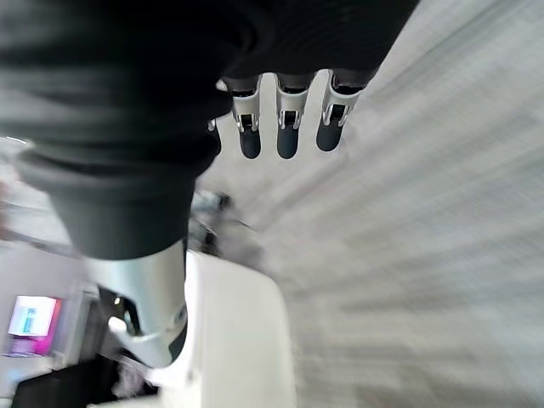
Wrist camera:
Could you estimate how far the surface at (526,102) is from the camera? 21.3 inches
Could you estimate how far the surface at (357,148) is from the camera? 33.9 inches
Could you estimate how far the surface at (359,350) is from the camera? 30.2 inches
Could you estimate how far the surface at (443,105) is from the camera? 26.4 inches
Could you estimate how far the surface at (460,373) is from the camera? 22.6 inches
